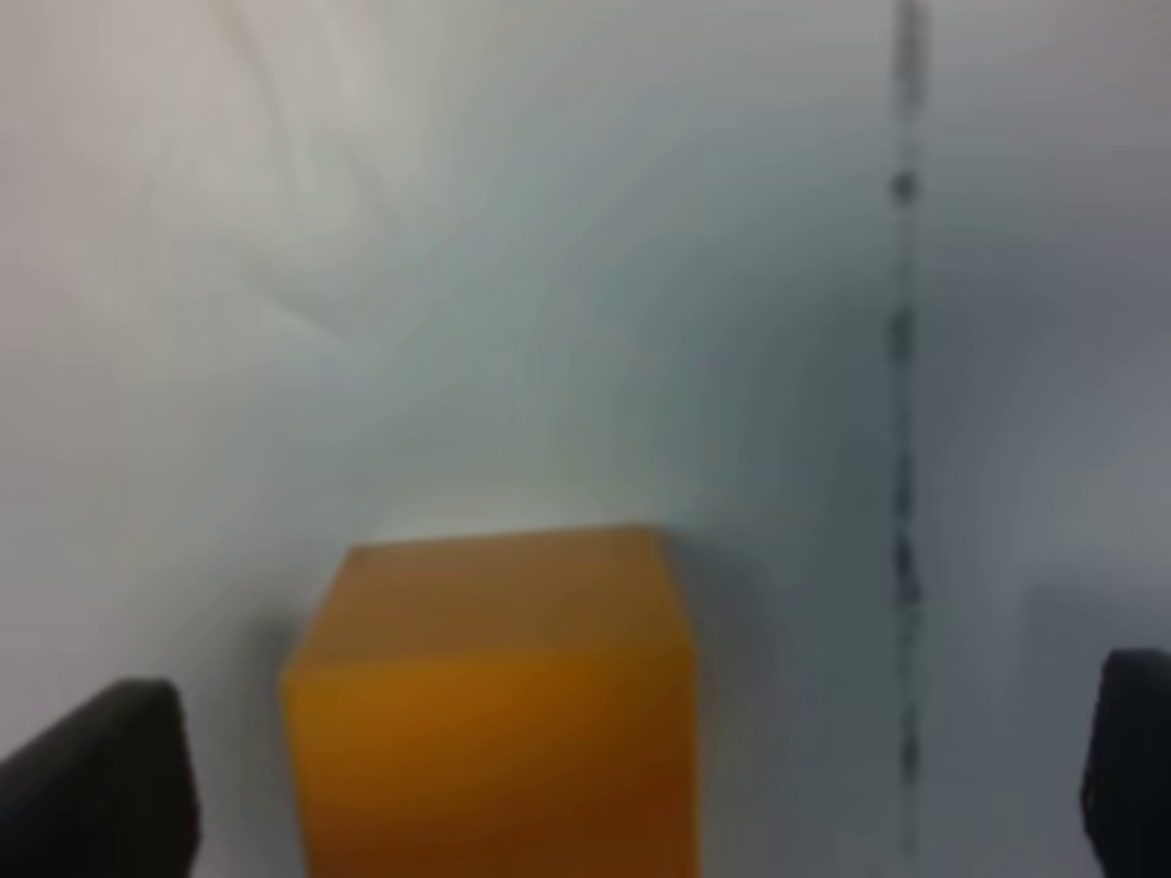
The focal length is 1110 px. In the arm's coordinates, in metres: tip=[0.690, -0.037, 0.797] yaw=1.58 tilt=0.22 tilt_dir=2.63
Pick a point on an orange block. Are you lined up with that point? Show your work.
Orange block: pixel (496, 716)
Going straight down, the gripper lands at: (606, 700)
Offset right in the picture ~ -0.012 m
Offset up in the picture ~ -0.002 m
Picture right, in the arm's axes = (cos(yaw), sin(yaw)) = (cos(1.58), sin(1.58)) = (-0.009, 1.000)
Picture up, in the arm's axes = (-sin(yaw), cos(yaw)) = (-1.000, -0.009)
Move = offset right * picture right + offset up * picture up = -0.012 * (-0.009, 1.000) + (-0.002) * (-1.000, -0.009) = (0.002, -0.012) m
New position = tip + move = (0.690, -0.037) + (0.002, -0.012) = (0.692, -0.049) m
Distance to move = sqrt(0.002**2 + (-0.012)**2) = 0.012 m
Lined up (within 0.02 m)? 0.012 < 0.02, so yes
